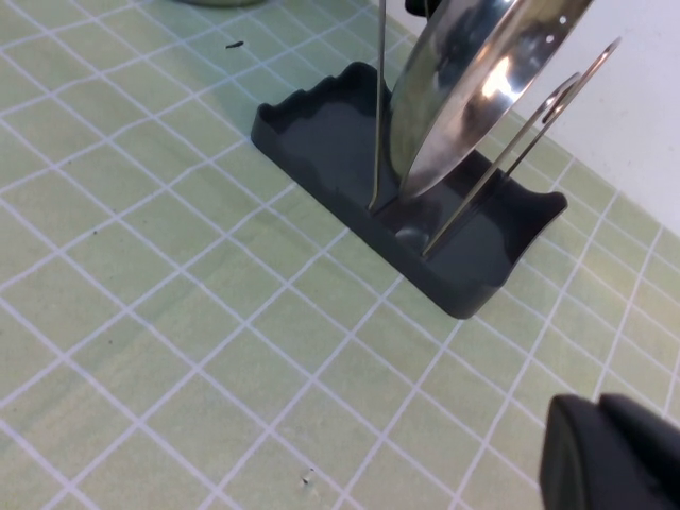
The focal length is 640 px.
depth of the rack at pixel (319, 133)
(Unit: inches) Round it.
Approximately 19 inches
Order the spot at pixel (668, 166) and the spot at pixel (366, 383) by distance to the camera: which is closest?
The spot at pixel (366, 383)
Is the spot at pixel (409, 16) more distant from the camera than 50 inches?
No
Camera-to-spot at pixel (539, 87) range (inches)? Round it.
Approximately 22 inches
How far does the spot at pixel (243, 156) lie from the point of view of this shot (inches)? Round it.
Approximately 17 inches
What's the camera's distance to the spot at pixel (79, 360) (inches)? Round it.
Approximately 12 inches
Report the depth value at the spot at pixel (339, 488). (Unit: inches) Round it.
Approximately 12 inches
